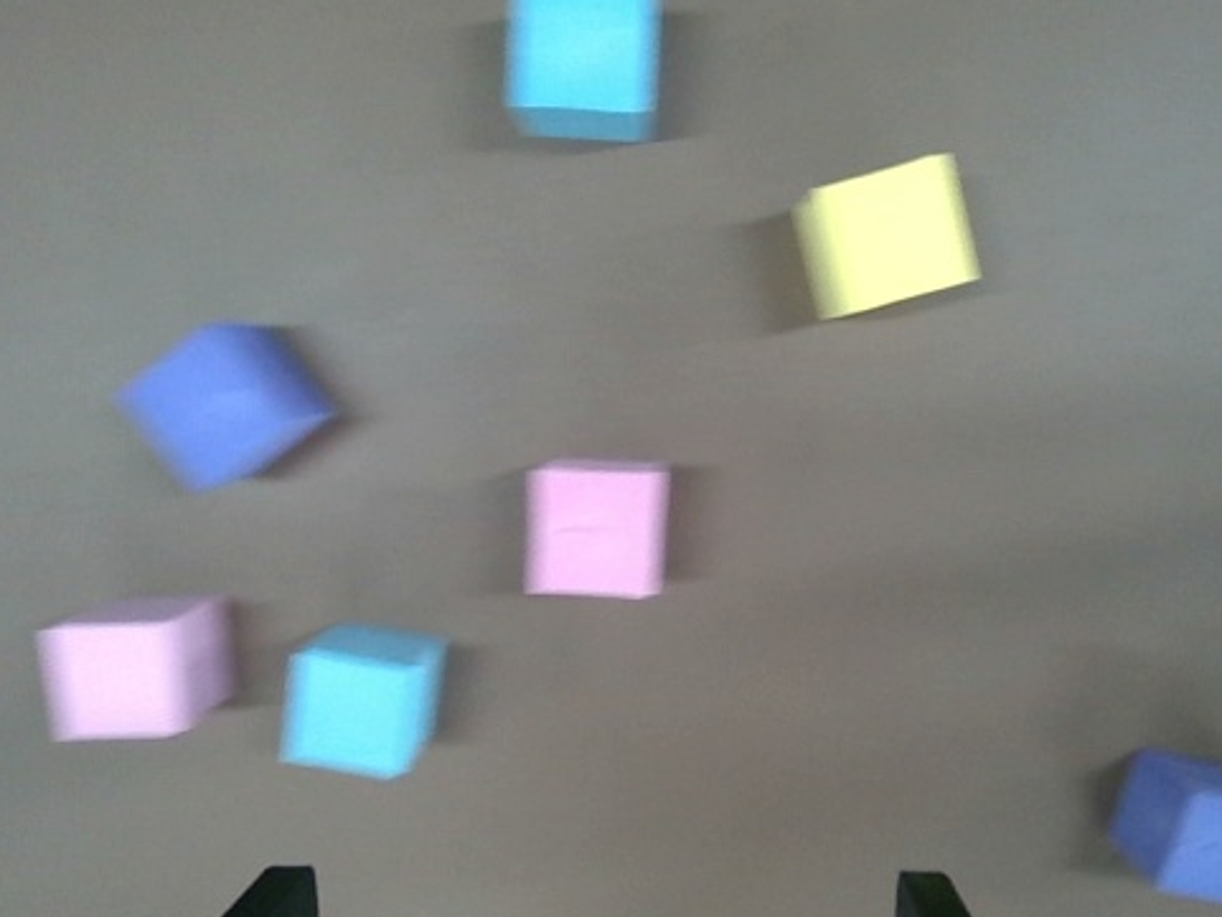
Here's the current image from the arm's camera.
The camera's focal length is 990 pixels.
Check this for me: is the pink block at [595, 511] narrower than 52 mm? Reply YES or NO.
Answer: NO
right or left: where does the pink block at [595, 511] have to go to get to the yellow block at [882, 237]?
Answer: right
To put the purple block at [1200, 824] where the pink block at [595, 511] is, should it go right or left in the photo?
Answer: left
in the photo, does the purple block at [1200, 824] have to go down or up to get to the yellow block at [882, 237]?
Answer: up
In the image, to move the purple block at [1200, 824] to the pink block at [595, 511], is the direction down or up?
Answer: up
